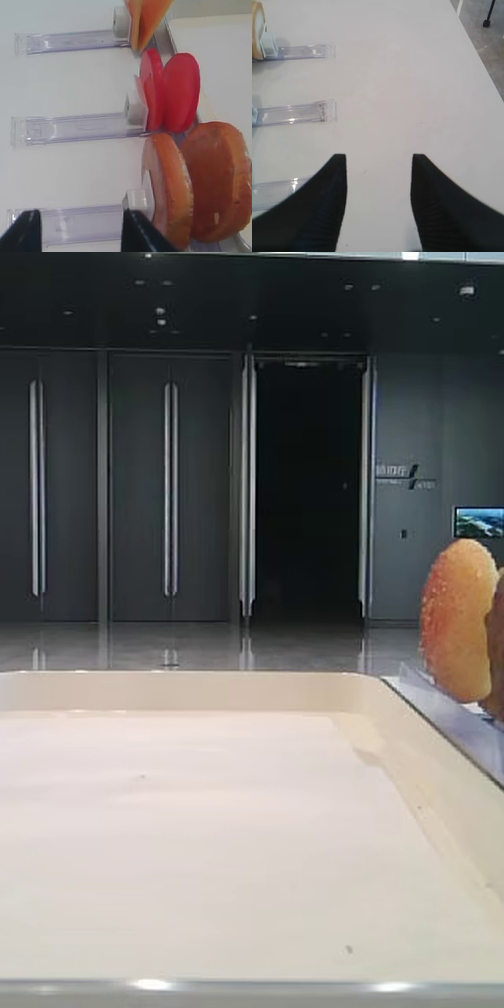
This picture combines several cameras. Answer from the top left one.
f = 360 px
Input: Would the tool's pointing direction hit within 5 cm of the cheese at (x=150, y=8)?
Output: no
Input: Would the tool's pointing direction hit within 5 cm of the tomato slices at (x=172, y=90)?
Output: no
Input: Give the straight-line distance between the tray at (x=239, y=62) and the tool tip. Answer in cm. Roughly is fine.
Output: 40 cm away.
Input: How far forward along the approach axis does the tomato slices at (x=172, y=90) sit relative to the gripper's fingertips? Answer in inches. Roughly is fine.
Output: Looks like 9 in.
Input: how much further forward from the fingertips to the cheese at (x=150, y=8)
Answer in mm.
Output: 348 mm.
